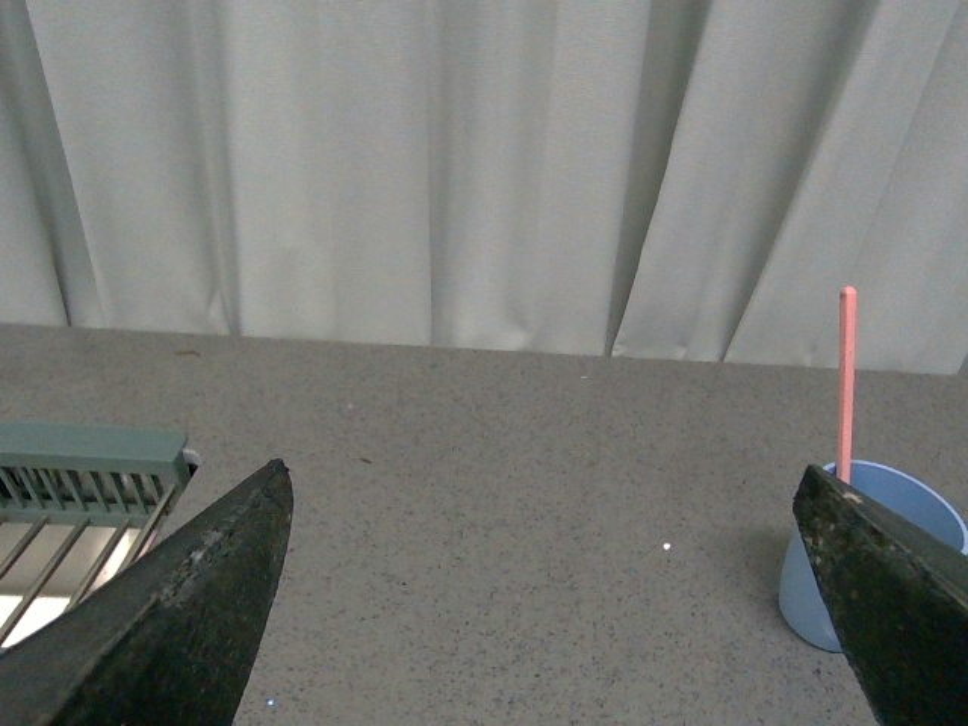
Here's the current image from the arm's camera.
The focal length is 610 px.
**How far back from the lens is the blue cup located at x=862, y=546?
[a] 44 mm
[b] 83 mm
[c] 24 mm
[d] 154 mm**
b

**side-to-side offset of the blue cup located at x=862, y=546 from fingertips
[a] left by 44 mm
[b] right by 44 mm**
b

